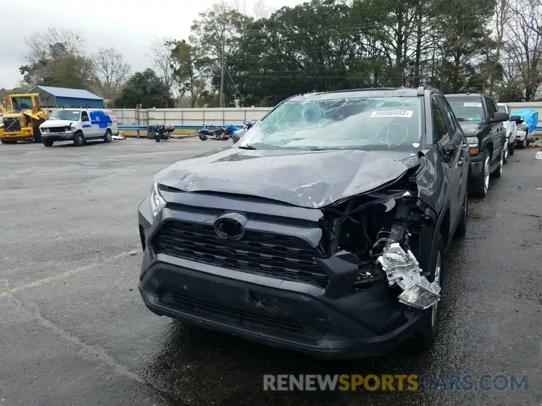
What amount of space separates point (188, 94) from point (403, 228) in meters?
65.8

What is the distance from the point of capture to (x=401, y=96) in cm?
422

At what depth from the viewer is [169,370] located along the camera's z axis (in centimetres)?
285

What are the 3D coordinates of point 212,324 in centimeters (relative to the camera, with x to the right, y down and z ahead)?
(-35, 73, 256)

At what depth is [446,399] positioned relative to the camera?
2555 millimetres

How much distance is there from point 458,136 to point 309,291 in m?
3.56

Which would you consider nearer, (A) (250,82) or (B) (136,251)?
(B) (136,251)

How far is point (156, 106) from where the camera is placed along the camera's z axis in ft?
209

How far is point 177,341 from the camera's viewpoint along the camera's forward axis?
319 centimetres

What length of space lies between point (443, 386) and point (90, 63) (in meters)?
75.9

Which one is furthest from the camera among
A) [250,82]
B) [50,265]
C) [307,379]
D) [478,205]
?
[250,82]

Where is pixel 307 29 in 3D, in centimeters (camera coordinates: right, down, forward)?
(457, -2193, 5381)

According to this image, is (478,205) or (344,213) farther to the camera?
(478,205)

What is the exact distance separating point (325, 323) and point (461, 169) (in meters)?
3.10

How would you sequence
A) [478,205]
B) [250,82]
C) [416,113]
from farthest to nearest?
[250,82] → [478,205] → [416,113]

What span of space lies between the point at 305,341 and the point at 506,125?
40.5 ft

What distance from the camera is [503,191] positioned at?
344 inches

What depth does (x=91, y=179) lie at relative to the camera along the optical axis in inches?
447

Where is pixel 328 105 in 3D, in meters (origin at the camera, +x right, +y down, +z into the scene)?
(0.58, -0.98, 4.30)

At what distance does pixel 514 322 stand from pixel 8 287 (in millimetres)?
4592

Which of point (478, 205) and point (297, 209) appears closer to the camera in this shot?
point (297, 209)

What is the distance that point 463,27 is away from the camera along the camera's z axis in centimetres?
4072

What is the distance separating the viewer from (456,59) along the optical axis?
140 feet
